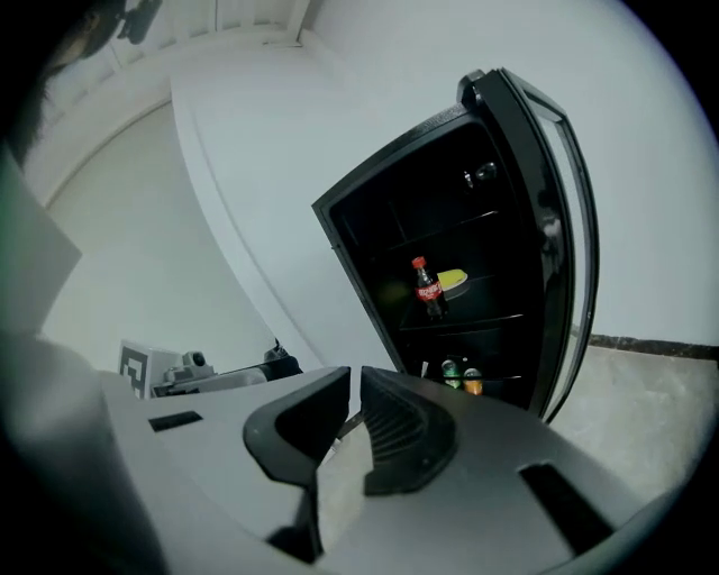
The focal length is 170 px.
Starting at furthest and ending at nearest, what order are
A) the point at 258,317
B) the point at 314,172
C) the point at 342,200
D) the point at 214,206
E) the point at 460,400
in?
the point at 258,317
the point at 314,172
the point at 214,206
the point at 342,200
the point at 460,400

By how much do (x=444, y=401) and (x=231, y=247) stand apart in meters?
0.808

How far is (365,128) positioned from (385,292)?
1044mm

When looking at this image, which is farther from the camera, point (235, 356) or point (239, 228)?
point (235, 356)

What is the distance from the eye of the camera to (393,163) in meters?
0.239

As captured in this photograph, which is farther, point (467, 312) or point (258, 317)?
point (258, 317)

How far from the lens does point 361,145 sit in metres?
0.812

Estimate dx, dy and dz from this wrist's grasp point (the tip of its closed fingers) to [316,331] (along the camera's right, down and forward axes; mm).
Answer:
(-193, 160, 655)

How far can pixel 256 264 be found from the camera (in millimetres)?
646

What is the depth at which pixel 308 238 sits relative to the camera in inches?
28.80

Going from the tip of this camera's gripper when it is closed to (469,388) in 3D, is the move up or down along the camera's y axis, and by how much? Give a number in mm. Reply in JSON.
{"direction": "down", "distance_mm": 313}

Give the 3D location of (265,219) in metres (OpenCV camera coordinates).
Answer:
(-0.404, -0.287, 0.651)

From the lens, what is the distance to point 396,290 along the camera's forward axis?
490mm

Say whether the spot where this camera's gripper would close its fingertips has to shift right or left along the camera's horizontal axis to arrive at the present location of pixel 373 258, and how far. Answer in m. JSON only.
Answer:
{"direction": "right", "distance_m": 0.044}

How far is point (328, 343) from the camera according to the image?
2.582 feet

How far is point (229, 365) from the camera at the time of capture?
79.2 cm

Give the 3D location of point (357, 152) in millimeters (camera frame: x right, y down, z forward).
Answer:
(-8, -748, 803)

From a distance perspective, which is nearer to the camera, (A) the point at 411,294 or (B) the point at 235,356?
(A) the point at 411,294

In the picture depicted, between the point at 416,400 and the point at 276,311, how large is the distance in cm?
73.2

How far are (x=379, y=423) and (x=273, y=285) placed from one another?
708mm

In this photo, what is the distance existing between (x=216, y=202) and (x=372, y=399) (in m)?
0.883

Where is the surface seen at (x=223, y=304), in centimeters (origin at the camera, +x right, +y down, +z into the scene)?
(-75.1, 10.4, 78.6)

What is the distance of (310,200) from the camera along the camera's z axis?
2.381ft

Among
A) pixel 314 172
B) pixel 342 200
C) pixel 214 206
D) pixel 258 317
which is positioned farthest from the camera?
pixel 258 317

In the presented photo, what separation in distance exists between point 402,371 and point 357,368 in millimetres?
458

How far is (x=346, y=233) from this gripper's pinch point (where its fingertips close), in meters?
0.326

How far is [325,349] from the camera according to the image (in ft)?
2.564
